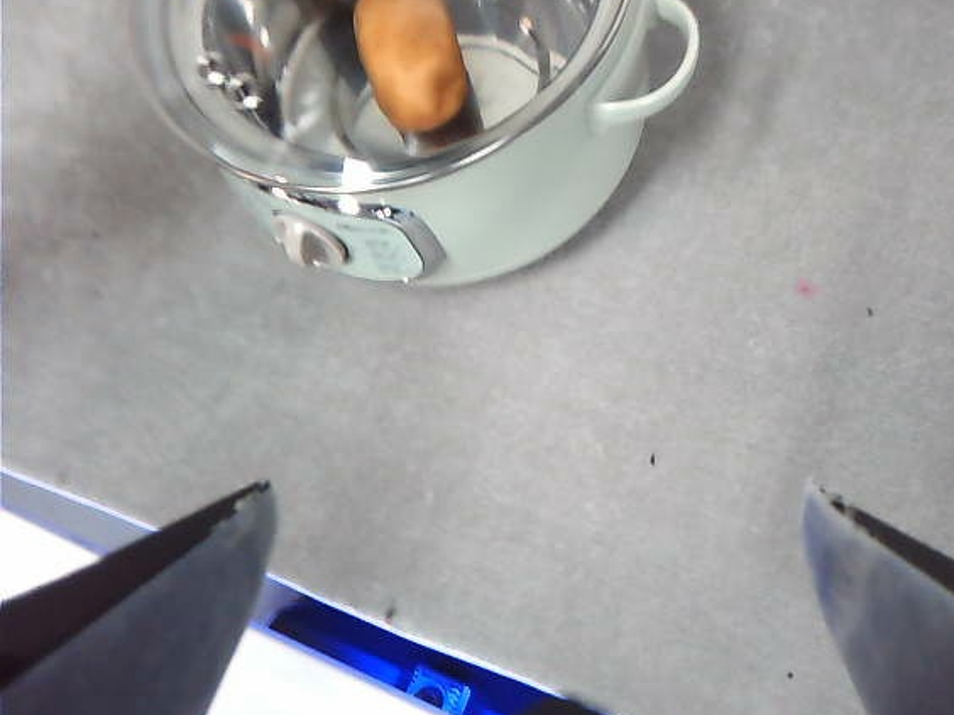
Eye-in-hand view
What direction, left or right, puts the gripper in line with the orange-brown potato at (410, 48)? left
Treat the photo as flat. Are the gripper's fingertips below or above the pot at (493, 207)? below
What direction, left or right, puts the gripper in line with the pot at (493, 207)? left
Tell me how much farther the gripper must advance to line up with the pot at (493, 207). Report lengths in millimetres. 262
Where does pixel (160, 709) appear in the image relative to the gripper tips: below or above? below
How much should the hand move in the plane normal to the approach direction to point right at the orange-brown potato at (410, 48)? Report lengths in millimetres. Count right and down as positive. [-72, -78]
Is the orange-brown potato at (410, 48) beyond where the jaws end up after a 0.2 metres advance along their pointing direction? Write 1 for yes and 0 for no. 1
